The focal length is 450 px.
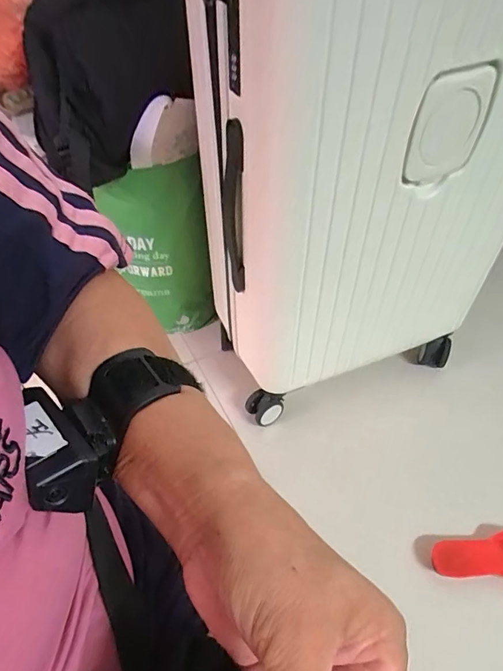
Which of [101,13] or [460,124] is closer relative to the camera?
[460,124]

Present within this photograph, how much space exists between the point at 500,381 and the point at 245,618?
2.857 feet

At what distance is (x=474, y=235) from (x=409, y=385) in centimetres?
29.6

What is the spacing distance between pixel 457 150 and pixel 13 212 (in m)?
0.524

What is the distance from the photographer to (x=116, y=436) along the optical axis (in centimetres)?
21.2

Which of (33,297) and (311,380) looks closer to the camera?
(33,297)

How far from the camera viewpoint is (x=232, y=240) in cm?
65.5

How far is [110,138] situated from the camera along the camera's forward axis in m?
0.700

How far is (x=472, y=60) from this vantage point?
0.541m

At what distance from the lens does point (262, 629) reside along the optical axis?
125 mm

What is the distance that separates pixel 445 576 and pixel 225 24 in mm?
714

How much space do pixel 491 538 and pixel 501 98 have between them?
1.818 ft

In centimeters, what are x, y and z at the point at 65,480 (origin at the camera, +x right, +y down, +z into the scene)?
(-8.3, 6.8, 18.6)

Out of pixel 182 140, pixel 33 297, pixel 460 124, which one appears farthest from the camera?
pixel 182 140

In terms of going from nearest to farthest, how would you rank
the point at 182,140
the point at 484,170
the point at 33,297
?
the point at 33,297
the point at 484,170
the point at 182,140

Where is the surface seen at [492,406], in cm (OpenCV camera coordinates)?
(43.9, 15.2, 83.0)

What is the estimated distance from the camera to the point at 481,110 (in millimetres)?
576

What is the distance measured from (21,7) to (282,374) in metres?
0.647

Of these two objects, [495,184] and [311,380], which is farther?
[311,380]

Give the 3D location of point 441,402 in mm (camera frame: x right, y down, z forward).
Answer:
(351, 148, 841)

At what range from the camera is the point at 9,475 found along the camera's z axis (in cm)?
17.0

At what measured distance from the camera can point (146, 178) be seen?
76.0 cm

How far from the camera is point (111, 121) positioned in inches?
27.10
